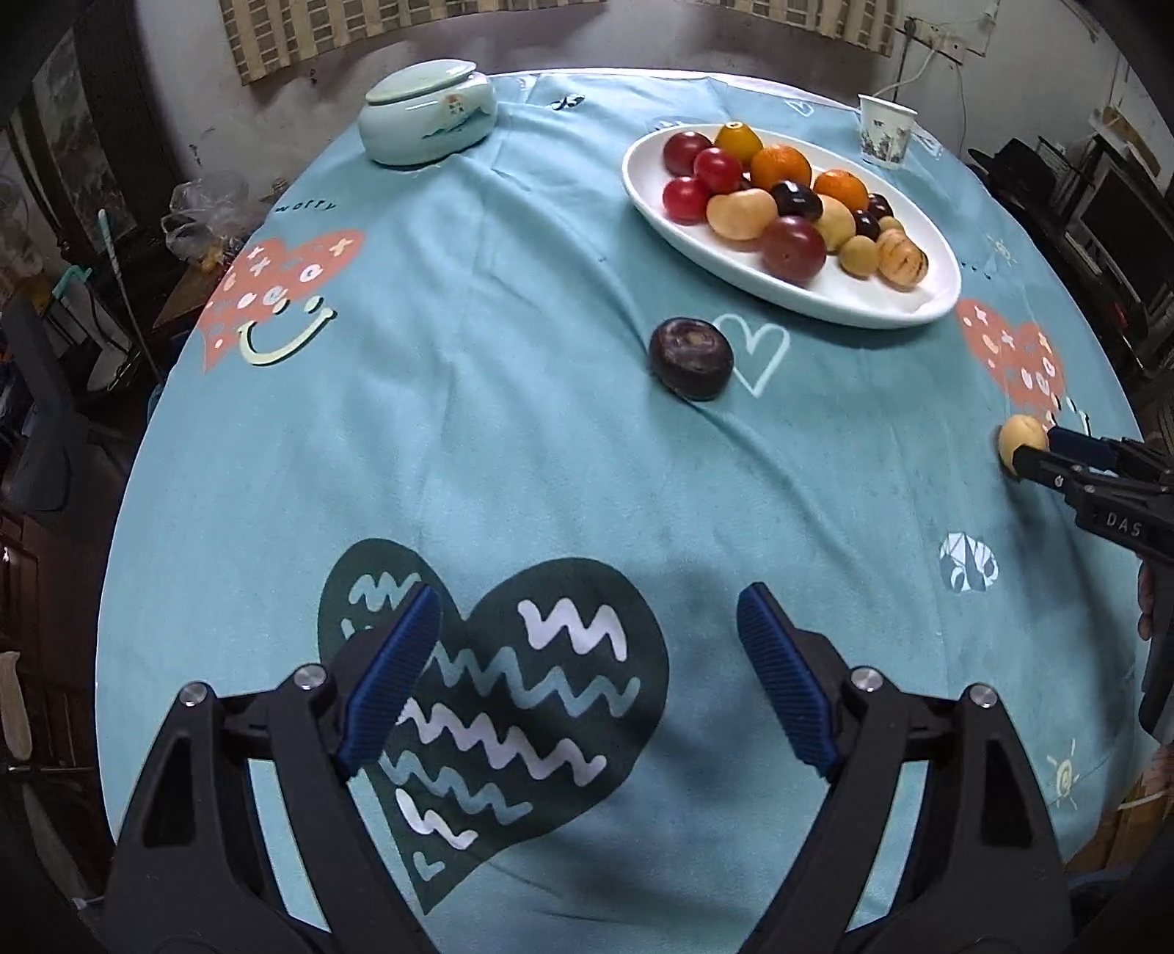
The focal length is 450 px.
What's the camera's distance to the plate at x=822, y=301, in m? 0.190 meters
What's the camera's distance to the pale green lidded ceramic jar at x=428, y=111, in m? 0.279 meters
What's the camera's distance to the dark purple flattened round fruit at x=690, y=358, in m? 0.194 meters
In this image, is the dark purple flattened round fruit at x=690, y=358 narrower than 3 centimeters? nope
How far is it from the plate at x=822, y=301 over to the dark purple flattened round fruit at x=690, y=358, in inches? 3.0 inches
